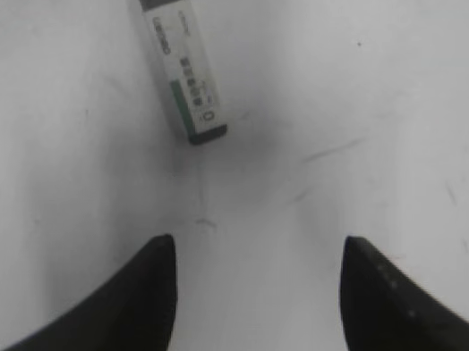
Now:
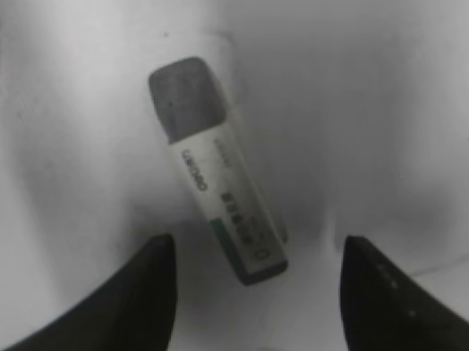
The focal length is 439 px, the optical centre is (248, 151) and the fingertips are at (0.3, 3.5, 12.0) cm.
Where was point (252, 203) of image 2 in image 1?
[204, 70]
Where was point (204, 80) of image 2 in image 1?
out of view
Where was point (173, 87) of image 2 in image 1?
out of view
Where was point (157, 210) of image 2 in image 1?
[124, 84]
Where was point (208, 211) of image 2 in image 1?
[170, 72]
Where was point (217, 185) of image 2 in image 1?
[178, 50]
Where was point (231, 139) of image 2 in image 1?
[191, 14]
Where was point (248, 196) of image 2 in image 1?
[201, 64]
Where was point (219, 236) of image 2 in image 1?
[176, 96]
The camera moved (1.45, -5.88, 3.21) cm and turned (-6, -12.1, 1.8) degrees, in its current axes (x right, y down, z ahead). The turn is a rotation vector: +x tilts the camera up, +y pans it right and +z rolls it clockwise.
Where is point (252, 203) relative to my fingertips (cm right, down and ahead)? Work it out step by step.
In image 1: (204, 70)
Lens distortion: small
Without the rotation = (204, 70) rotated by (6, 12.1, -1.8) degrees = (294, 21)
Parallax in y = 21 - 203 = -182 px
Pixels from centre = 21 - 151 = -130 px
Depth = (focal length * move down - pixels from centre * move ahead) / parallax = (439 * (-5.88) - (-130) * 3.21) / (-182) = (-2581.32 - (-417.3)) / (-182) = -2164.02 / (-182) = 11.9 cm
Right of the camera = (x - centre x) * depth / focal length = (252 - 248) * 11.9 / 439 = 0.1 cm
Down from the camera = (y - centre y) * depth / focal length = (203 - 151) * 11.9 / 439 = 1.4 cm
From the fingertips = (right, down, depth) - fingertips = (0.1, 1.4, 11.9) - (0.3, 3.5, 12.0) = (-0.2, -2.1, -0.1) cm
If I closed now, would that point be between the fingertips? no
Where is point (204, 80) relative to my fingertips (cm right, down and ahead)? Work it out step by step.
In image 1: out of view, so can't triangulate
Depth by eye ~ 11.1 cm
Right of the camera = (x - centre x) * depth / focal length = (204 - 248) * 11.1 / 439 = -1.1 cm
Down from the camera = (y - centre y) * depth / focal length = (80 - 151) * 11.1 / 439 = -1.8 cm
From the fingertips = (right, down, depth) - fingertips = (-1.1, -1.8, 11.1) - (0.3, 3.5, 12.0) = (-1.4, -5.3, -0.9) cm
If I closed now, would that point be between the fingertips? no
